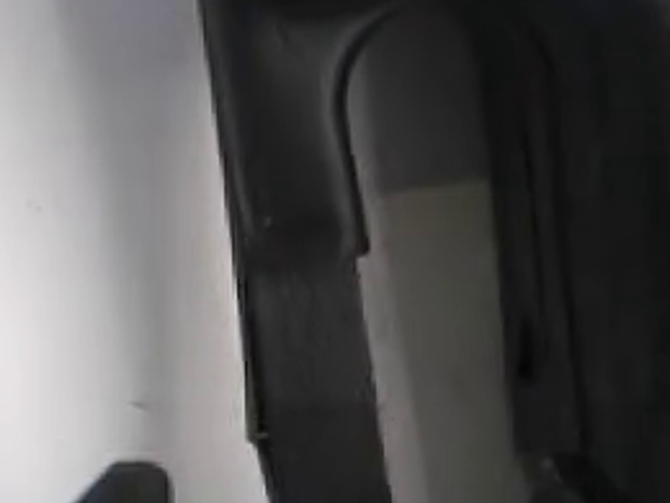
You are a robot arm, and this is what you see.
Of the surface at (150, 138) and the surface at (325, 212), the one farther from the camera is the surface at (150, 138).
The depth of the surface at (47, 104) is 186 millimeters.
From the viewpoint of this photo, the surface at (171, 55) is 188 millimeters away.
A string stretched from the surface at (552, 21) to the surface at (658, 352) would measure 41 millimeters.
The distance between the lens and the surface at (132, 207) is 190 millimeters.
The direct distance between the surface at (325, 212) and the surface at (47, 104) works out to 60 millimeters.
The surface at (552, 21) appears at a camera distance of 138 millimeters.
The estimated depth of the surface at (658, 352) from the camera is 148 millimeters.
